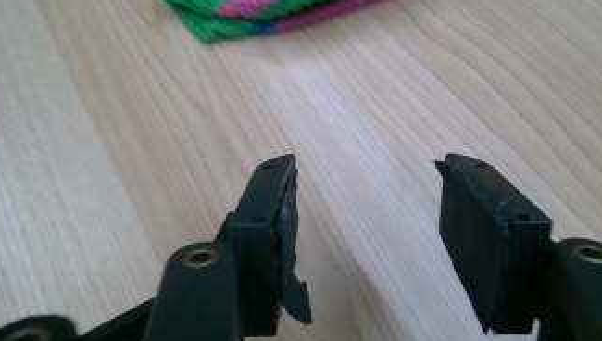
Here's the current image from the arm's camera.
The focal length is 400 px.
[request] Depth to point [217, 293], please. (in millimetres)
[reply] 62 millimetres
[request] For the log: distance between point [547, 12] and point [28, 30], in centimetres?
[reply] 24.5 centimetres
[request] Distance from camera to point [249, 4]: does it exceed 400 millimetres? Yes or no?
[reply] No
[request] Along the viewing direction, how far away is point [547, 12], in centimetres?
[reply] 19.8 centimetres
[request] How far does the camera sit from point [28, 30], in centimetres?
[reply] 17.5 centimetres
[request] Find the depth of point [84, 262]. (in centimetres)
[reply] 13.5 centimetres
